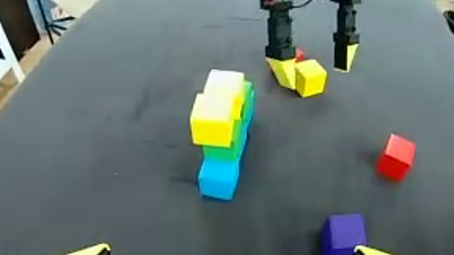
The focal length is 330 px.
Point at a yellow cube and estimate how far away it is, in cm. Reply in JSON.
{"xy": [212, 107], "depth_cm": 25.7}
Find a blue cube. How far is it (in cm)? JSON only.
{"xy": [220, 173], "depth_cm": 28.6}
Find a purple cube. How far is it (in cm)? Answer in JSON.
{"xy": [343, 233], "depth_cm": 24.7}
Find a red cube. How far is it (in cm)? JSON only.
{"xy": [395, 161], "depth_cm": 29.7}
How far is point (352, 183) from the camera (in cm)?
31.2
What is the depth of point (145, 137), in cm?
35.4
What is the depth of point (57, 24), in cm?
135.7
